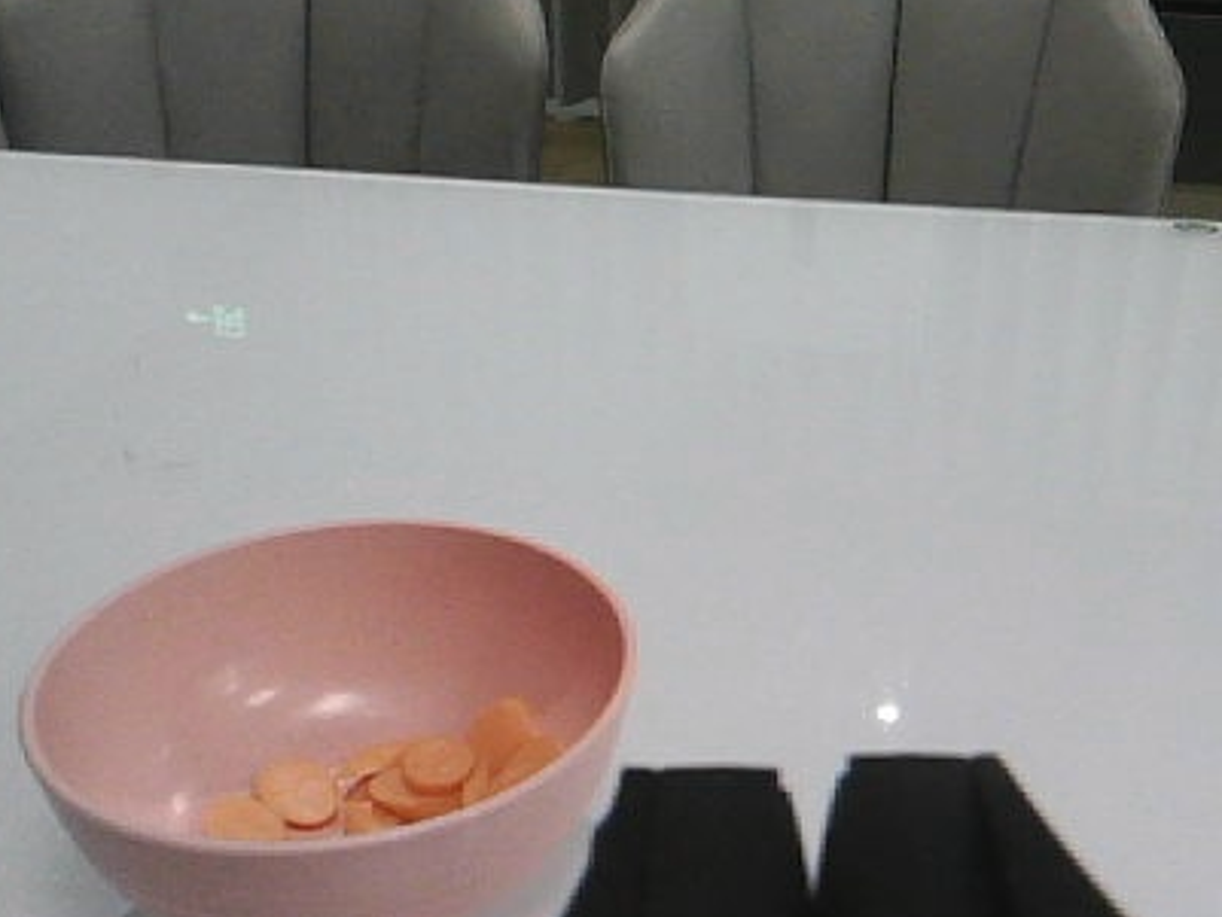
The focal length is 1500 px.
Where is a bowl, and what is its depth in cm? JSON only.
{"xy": [321, 644], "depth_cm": 40.8}
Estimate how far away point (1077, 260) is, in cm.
82.4
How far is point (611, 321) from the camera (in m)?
0.717
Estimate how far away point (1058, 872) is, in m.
0.096
